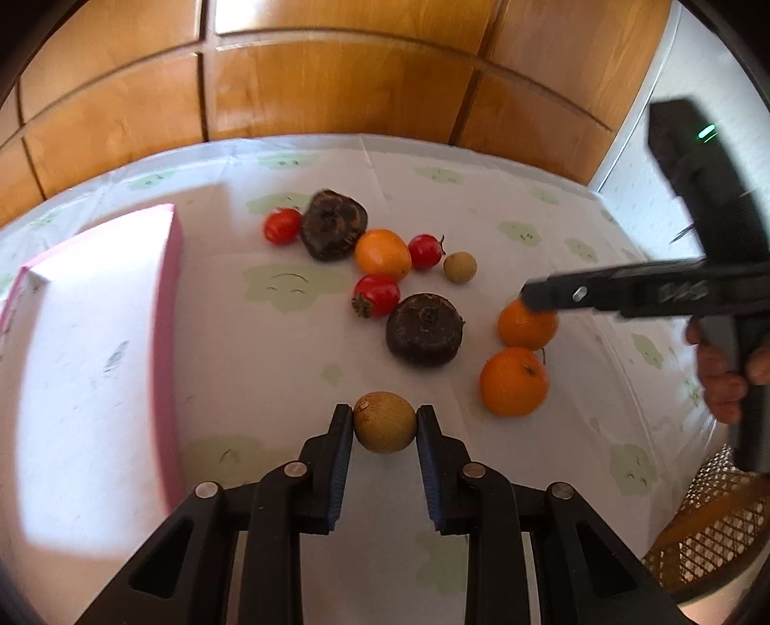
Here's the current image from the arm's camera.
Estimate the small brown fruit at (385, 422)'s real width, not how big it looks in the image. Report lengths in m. around 0.023 m
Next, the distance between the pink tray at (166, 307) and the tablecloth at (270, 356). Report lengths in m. around 0.071 m
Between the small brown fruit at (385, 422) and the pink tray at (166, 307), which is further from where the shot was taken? the pink tray
